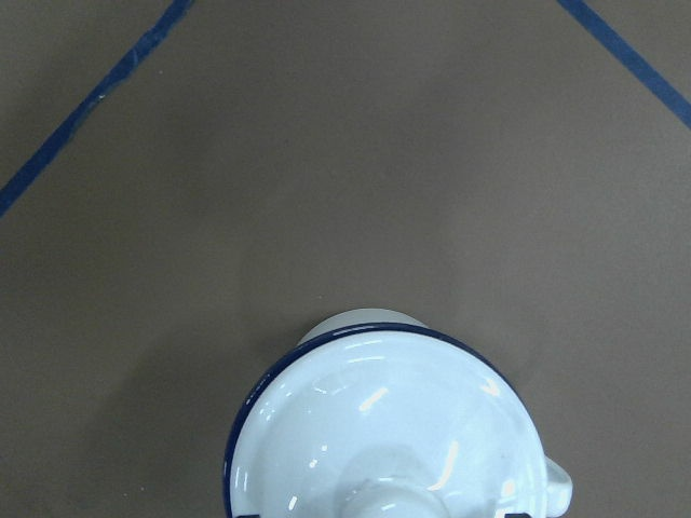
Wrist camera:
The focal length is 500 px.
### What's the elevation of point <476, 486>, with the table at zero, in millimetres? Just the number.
109

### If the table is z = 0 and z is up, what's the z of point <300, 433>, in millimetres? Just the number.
106

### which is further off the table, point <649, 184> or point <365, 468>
point <365, 468>

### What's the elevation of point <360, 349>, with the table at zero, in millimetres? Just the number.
105

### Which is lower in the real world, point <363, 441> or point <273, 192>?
point <273, 192>

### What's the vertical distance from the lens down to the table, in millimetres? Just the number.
269

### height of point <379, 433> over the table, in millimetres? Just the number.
109

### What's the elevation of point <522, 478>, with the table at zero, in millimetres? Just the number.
104

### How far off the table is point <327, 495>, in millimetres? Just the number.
111

